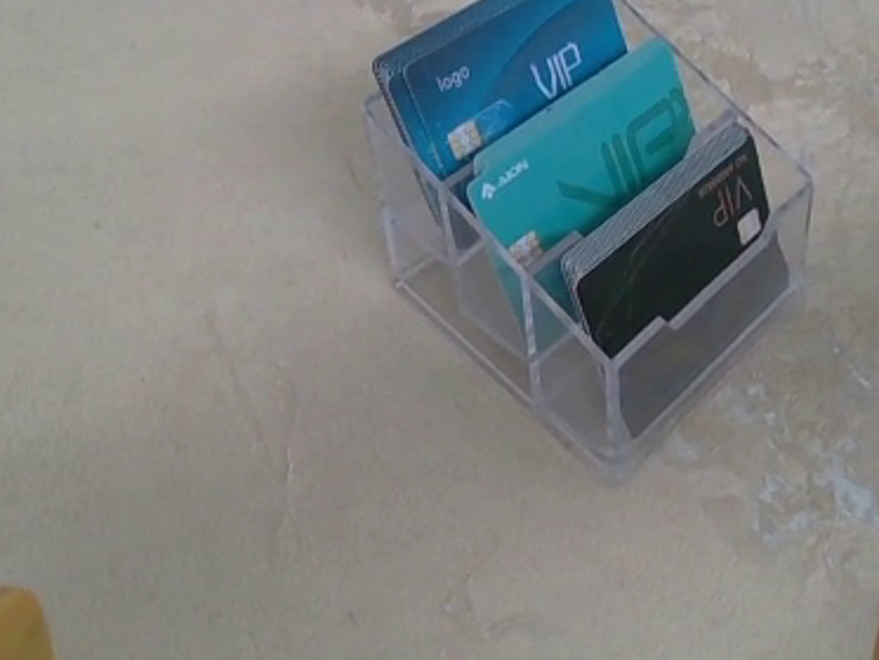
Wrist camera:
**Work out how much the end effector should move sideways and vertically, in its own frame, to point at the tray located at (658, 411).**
It's 6.0cm to the right and 8.1cm down in the gripper's frame.

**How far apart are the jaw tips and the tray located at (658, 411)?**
Something like 18.8cm.

